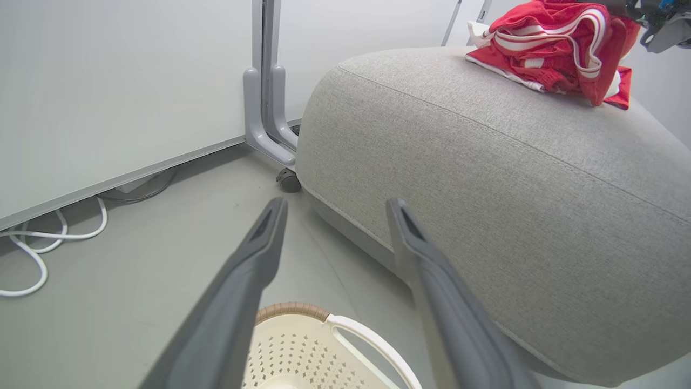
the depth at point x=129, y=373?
32.0 centimeters.
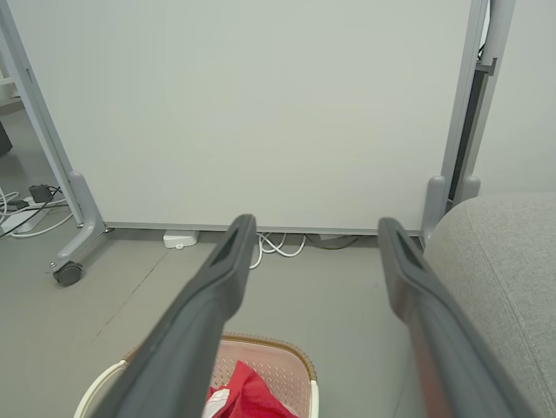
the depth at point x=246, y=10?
60.3 centimeters.
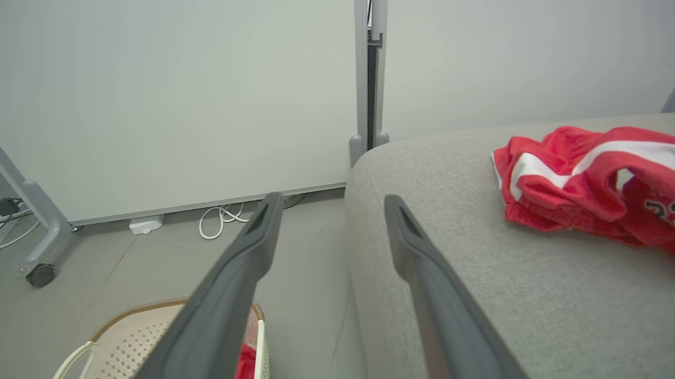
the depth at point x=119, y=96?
59.8 centimeters.
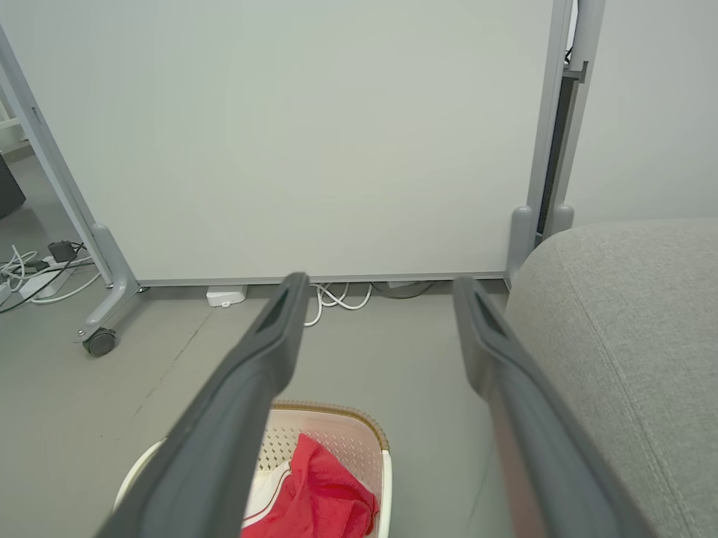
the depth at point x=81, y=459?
63.3 centimeters.
